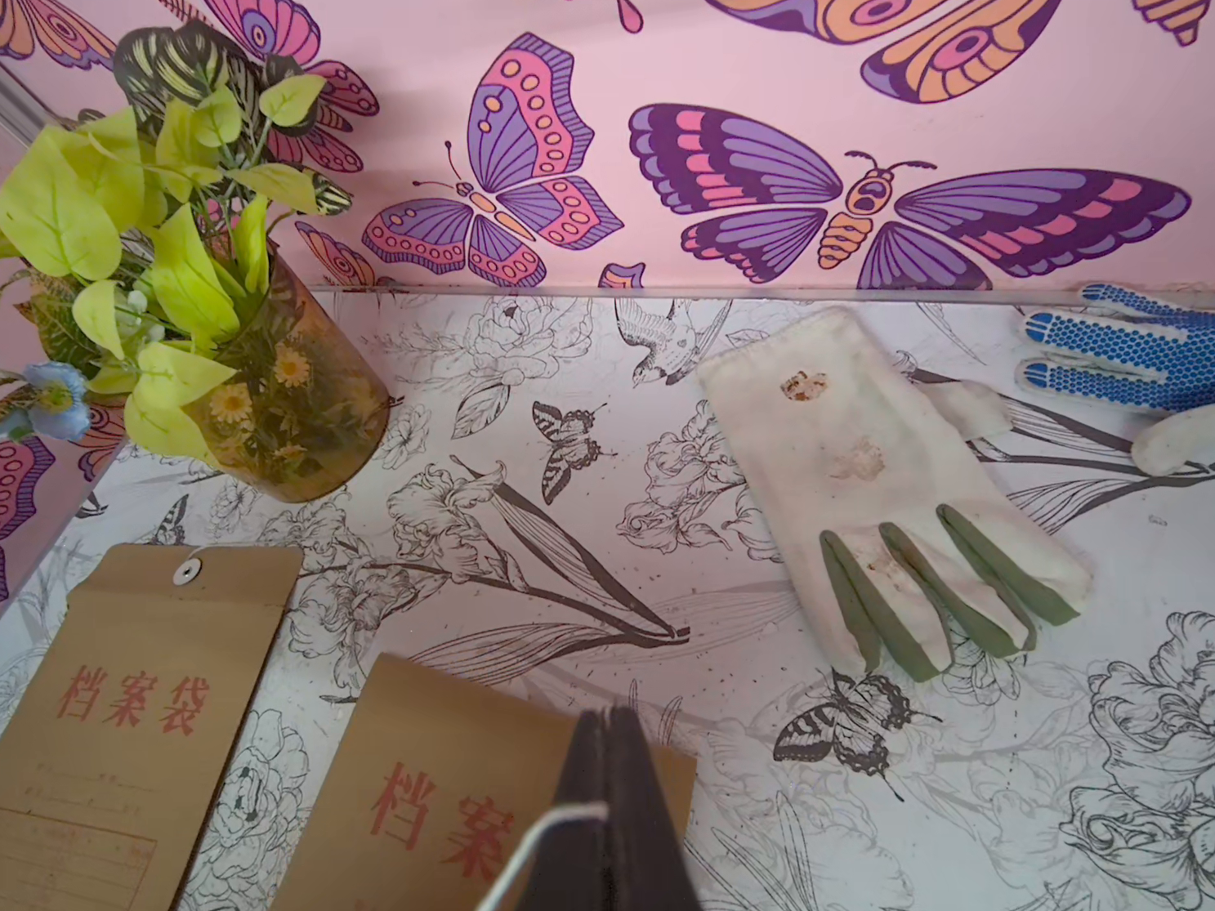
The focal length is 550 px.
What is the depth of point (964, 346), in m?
0.413
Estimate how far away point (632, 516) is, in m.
0.414
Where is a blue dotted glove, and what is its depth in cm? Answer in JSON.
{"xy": [1192, 356], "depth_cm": 35.3}
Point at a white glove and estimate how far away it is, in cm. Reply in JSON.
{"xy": [879, 476], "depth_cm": 37.2}
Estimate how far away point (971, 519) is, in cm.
34.0
